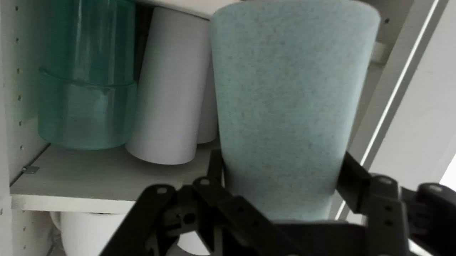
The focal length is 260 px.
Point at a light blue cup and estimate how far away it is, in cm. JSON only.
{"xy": [293, 45], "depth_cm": 10.0}
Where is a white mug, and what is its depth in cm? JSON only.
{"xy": [87, 228], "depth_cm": 27.1}
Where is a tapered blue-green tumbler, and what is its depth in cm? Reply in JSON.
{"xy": [87, 84], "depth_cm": 22.8}
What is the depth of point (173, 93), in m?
0.29
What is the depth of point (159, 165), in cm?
32.8
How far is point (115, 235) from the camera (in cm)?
8.7
